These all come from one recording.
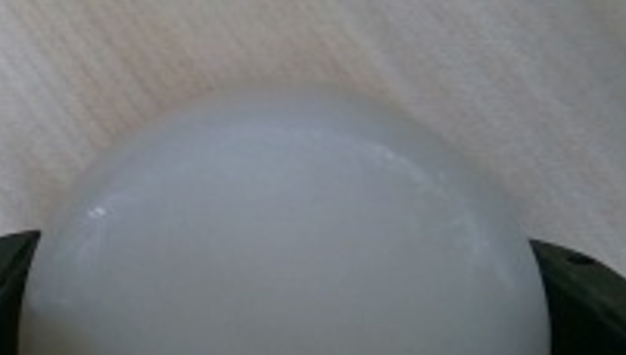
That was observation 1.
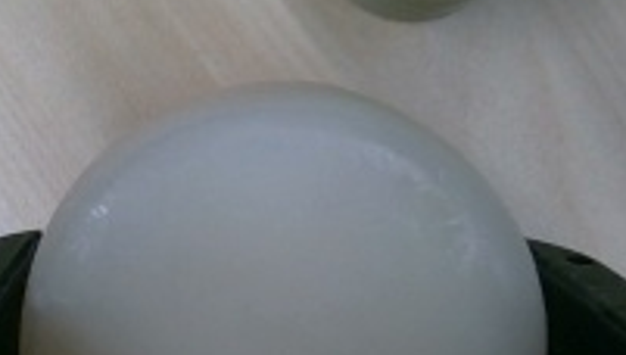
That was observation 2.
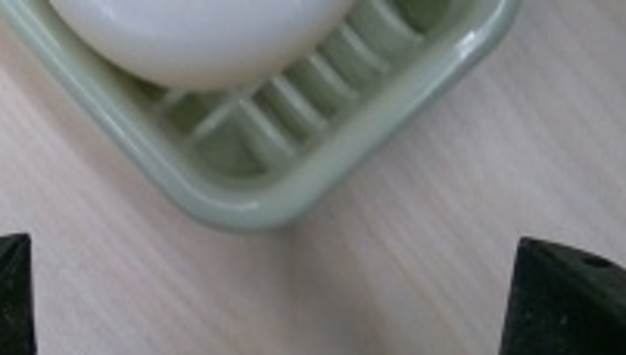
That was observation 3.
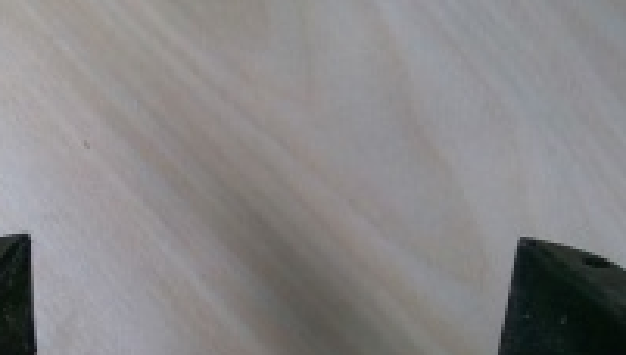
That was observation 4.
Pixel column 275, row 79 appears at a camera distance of 6 inches.
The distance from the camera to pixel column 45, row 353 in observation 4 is 6 inches.
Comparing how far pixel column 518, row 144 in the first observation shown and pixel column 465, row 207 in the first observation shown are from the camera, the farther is pixel column 518, row 144 in the first observation shown.
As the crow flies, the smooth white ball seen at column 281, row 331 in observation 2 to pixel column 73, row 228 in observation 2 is 1 inch.
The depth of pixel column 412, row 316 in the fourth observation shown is 6 inches.
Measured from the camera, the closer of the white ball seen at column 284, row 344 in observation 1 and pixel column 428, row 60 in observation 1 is the white ball seen at column 284, row 344 in observation 1.
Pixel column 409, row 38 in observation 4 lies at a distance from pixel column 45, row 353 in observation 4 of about 4 inches.
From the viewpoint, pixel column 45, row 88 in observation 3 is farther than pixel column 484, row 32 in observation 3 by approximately 1 inch.
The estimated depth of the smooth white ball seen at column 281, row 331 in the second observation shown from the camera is 3 inches.
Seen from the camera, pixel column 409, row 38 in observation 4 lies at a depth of 6 inches.
